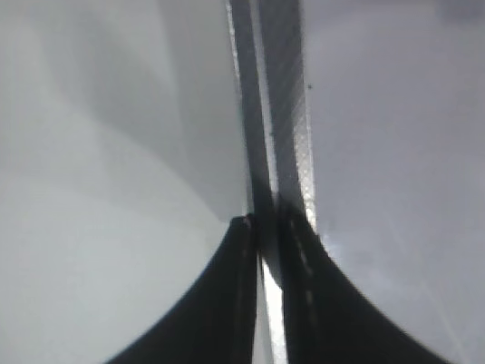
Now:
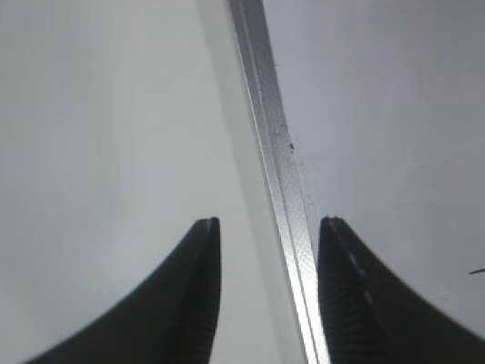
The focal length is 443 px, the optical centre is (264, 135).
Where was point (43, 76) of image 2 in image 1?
out of view
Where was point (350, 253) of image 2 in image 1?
on the gripper
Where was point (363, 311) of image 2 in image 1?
on the gripper
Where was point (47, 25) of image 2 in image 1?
out of view
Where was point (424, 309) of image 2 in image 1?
on the gripper
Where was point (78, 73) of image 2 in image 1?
out of view
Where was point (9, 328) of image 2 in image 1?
out of view
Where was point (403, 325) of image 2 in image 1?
on the gripper
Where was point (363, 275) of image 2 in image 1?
on the gripper
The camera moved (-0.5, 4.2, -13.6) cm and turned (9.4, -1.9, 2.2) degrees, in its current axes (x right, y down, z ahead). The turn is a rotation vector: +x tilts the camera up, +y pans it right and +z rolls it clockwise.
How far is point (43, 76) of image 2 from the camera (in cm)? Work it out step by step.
In image 1: out of view, so can't triangulate
Depth ≈ 25.4 cm
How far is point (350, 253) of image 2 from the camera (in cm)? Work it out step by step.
In image 1: it moves with the camera, so can't triangulate
Depth ≈ 9.6 cm
